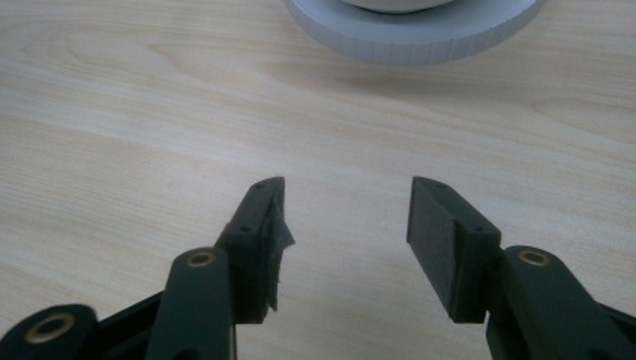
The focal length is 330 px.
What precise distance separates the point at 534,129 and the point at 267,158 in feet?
0.43

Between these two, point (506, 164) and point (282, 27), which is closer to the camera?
point (506, 164)

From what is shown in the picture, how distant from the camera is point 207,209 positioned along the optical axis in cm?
16.4

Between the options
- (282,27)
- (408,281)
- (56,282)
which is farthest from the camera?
(282,27)

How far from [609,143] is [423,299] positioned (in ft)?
0.36

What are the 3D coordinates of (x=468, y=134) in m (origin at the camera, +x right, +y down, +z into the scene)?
(0.073, -0.022, 0.157)

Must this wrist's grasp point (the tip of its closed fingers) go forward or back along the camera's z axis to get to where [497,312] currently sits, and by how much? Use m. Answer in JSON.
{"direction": "back", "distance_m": 0.043}

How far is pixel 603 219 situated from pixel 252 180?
155mm

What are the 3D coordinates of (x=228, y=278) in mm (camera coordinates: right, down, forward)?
(-17, 19, 64)

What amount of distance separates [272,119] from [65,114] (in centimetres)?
13.6

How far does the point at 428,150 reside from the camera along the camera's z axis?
0.16 meters

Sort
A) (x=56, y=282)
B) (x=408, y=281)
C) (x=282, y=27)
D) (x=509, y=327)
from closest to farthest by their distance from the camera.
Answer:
(x=509, y=327) → (x=408, y=281) → (x=56, y=282) → (x=282, y=27)

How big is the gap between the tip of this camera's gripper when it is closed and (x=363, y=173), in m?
0.05

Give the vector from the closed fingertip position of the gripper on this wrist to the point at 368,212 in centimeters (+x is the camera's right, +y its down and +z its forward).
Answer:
(1.5, 0.8, 3.8)

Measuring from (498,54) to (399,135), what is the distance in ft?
0.23

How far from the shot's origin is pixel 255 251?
0.232 feet

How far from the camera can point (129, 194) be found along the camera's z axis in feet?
0.57

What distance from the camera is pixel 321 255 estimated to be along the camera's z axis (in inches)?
5.76

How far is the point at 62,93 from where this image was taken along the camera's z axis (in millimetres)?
210

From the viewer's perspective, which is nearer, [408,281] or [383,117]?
[408,281]

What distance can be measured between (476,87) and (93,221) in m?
0.21

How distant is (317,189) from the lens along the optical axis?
0.16 metres

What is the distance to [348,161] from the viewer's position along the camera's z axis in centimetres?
16.2

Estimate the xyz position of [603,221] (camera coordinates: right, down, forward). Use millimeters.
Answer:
(118, 17, 133)

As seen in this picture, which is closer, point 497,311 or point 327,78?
point 497,311

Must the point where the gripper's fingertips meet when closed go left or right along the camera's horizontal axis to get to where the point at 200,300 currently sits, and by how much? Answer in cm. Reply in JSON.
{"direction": "left", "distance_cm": 2.9}

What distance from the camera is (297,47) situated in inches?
7.65
